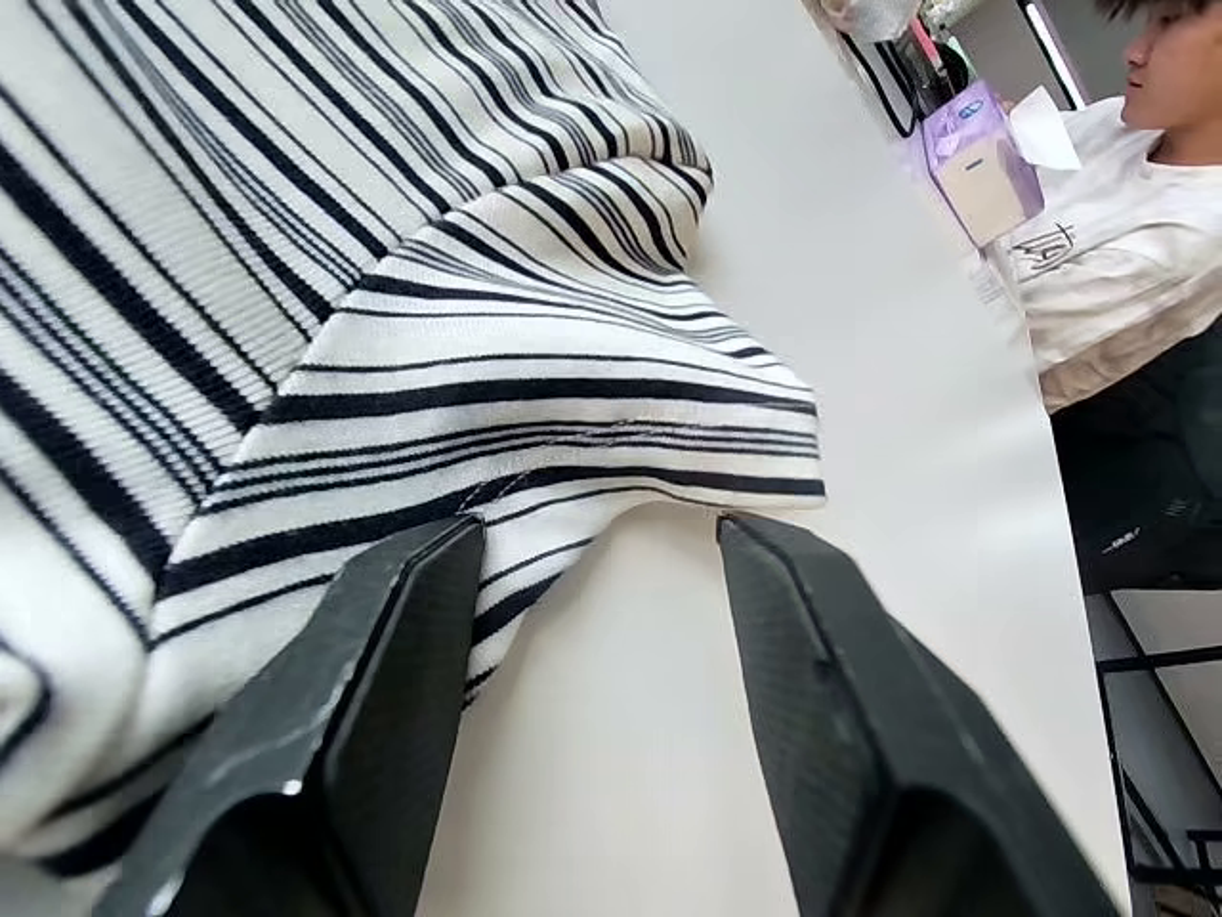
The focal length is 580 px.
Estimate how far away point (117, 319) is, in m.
0.07
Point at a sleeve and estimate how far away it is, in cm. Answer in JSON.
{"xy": [575, 411], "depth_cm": 11.4}
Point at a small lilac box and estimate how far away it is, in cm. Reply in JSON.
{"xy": [980, 174], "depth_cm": 54.4}
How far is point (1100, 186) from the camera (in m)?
0.74
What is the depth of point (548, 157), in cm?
13.7
